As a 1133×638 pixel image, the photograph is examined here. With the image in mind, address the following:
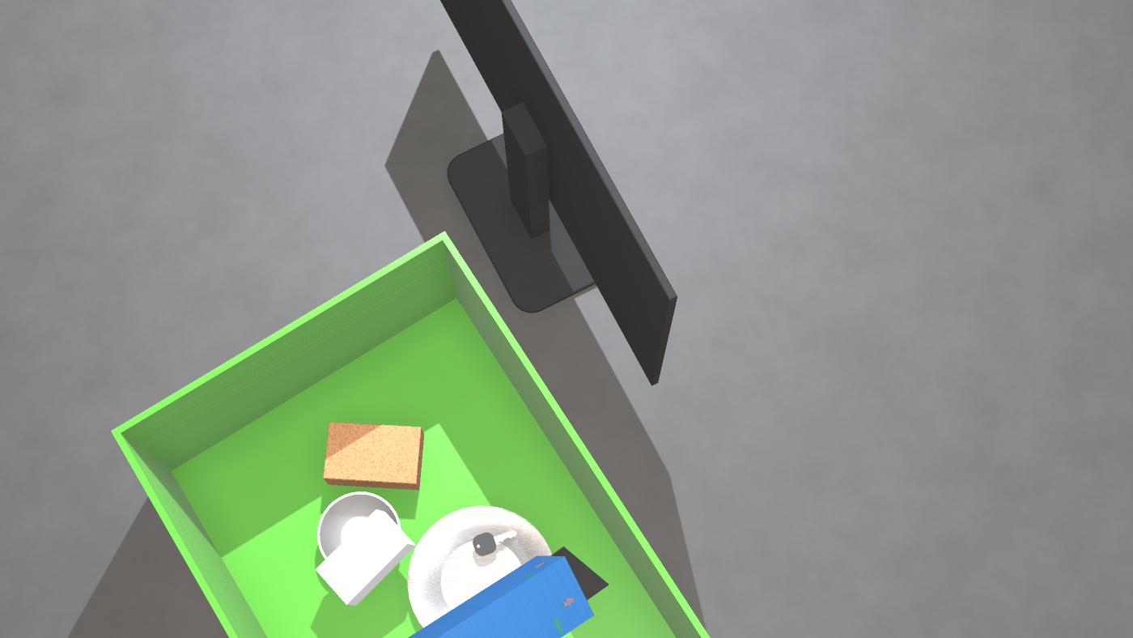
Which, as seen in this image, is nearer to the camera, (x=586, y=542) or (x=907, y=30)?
(x=586, y=542)

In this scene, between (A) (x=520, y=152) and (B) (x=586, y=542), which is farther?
(B) (x=586, y=542)

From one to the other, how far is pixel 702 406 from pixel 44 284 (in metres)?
0.80

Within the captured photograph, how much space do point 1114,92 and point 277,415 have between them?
1.09m

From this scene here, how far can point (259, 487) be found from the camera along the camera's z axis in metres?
1.85

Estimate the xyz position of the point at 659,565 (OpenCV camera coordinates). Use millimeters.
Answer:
(93, 246, 1606)

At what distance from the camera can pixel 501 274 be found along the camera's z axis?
75.13 inches

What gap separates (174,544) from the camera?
6.013ft

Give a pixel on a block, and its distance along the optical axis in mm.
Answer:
[365, 558], 1752 mm

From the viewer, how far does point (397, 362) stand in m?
1.89

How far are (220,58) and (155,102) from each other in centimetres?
9.6

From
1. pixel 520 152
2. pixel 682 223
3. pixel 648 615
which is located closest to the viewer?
pixel 520 152

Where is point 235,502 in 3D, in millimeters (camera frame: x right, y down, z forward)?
(-379, 210, 1843)

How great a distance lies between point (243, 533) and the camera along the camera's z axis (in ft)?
6.01

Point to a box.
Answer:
(374, 456)

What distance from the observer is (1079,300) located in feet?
6.26

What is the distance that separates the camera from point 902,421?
1870mm

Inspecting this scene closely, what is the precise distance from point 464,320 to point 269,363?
0.27 meters

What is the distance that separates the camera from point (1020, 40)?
6.562 ft
